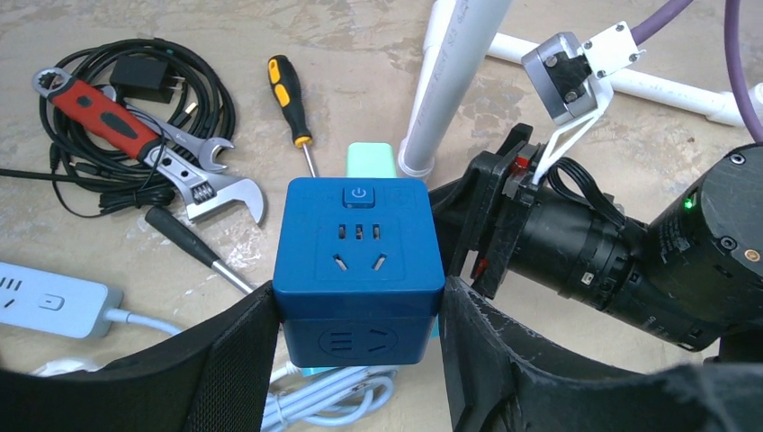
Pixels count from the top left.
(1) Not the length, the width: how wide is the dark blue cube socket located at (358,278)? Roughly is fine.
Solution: My estimate is 6 centimetres.
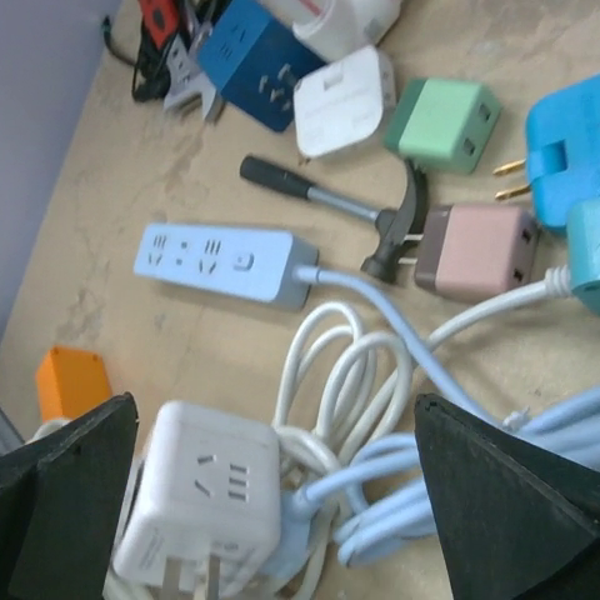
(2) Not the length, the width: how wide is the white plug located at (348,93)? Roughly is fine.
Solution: My estimate is 7 centimetres.
